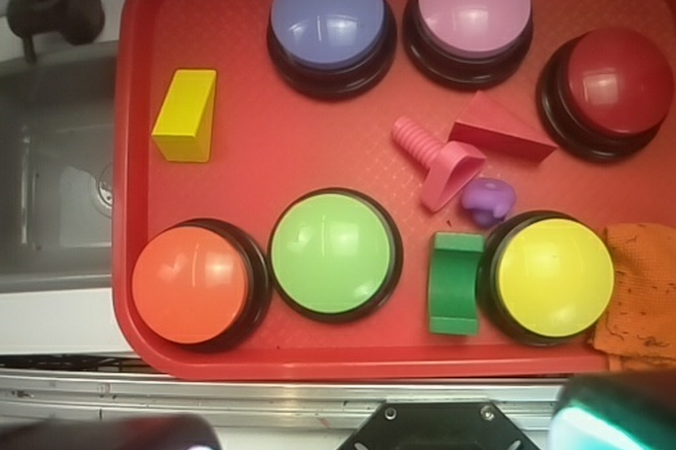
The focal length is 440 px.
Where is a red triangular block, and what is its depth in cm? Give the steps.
Pixel: (504, 133)
Endpoints: (461, 115), (553, 142)
Span in the image = √((553 - 461)² + (142 - 115)²) = 96 px
Real span ≈ 5.8 cm
Distance from the camera = focal length × real span / span in the image = 440 × 5.8 / 96 = 26.6 cm
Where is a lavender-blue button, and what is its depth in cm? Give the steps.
Pixel: (332, 19)
Endpoints: (268, 30), (395, 30)
Span in the image = 395 - 268 = 127 px
Real span ≈ 7.9 cm
Distance from the camera = focal length × real span / span in the image = 440 × 7.9 / 127 = 27.4 cm
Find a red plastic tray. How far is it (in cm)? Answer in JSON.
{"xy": [245, 136], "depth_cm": 29.1}
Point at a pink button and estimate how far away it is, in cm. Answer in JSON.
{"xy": [474, 9], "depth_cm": 26.2}
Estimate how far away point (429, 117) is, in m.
0.29
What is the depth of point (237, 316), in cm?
25.3
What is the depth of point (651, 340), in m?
0.26
